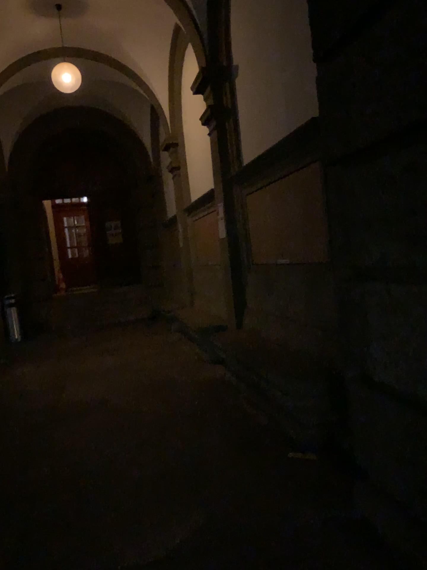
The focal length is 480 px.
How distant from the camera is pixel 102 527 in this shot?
256 cm

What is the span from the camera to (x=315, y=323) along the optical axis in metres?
3.73

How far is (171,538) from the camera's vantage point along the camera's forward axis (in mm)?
2398

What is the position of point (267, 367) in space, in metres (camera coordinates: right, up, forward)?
(0.48, -0.78, 4.17)

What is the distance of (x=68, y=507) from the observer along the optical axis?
9.22ft

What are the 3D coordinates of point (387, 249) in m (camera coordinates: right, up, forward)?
(0.72, 0.12, 1.96)

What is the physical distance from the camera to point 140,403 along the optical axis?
15.4ft

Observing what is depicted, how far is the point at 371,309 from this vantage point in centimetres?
213

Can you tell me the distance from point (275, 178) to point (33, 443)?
3.09m

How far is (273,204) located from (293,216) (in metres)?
0.43

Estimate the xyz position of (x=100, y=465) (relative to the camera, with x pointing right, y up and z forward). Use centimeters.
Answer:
(-79, -132, 336)

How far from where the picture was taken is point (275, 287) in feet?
14.9

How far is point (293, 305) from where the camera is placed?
4.22 m

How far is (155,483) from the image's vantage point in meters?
3.00
